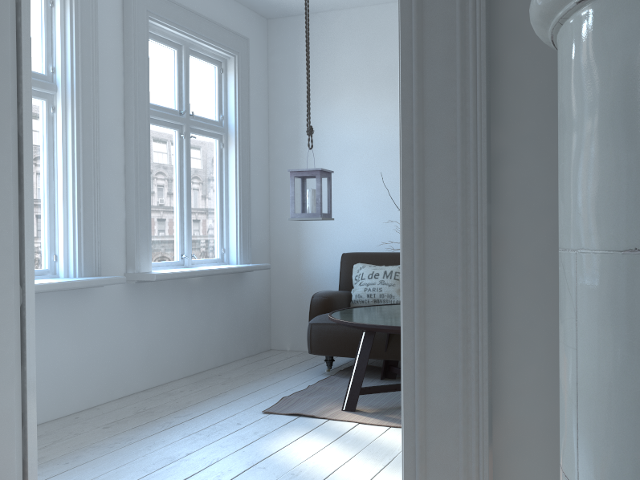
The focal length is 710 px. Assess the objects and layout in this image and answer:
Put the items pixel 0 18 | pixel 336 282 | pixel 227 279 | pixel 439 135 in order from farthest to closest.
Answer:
1. pixel 336 282
2. pixel 227 279
3. pixel 0 18
4. pixel 439 135

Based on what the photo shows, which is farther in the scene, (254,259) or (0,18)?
(254,259)

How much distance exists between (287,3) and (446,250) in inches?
186

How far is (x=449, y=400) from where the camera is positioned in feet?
4.53

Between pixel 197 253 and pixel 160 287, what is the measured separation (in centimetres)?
59

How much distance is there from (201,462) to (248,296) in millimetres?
2742

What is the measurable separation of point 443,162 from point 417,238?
16 cm

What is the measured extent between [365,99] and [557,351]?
4585 millimetres

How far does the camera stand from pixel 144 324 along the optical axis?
4.56m

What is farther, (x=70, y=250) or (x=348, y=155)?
(x=348, y=155)

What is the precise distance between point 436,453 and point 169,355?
3.64 m

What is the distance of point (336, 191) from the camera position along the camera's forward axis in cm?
584

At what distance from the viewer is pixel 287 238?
6025 millimetres

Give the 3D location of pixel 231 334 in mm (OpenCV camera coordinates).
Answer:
(-680, 728, 5520)

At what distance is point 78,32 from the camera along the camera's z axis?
396 centimetres

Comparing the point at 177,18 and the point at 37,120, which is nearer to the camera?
the point at 37,120

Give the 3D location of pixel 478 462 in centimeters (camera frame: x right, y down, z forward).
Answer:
(31, 43, 136)

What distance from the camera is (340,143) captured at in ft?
19.1

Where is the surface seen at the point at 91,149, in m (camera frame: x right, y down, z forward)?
(-1.28, -0.51, 4.05)

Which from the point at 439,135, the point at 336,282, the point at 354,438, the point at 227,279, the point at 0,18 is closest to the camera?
the point at 439,135

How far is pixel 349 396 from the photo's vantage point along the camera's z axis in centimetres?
391

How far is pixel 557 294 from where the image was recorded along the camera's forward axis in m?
1.35

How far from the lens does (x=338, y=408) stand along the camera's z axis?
3967mm
